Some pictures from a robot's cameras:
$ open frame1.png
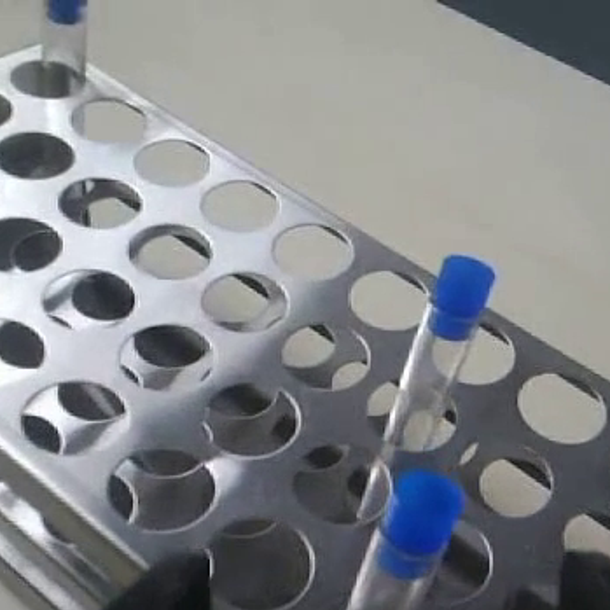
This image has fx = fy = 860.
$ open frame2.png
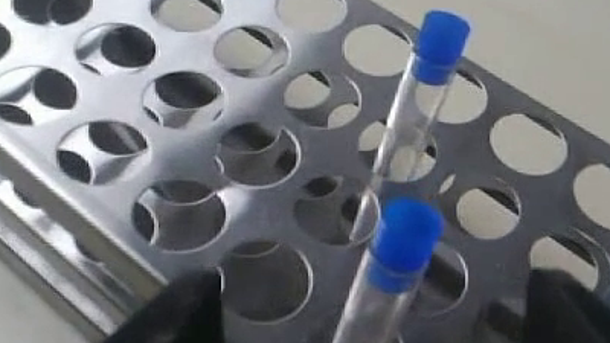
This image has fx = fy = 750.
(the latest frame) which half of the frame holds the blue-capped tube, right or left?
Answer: right
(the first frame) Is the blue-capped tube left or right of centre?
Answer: right
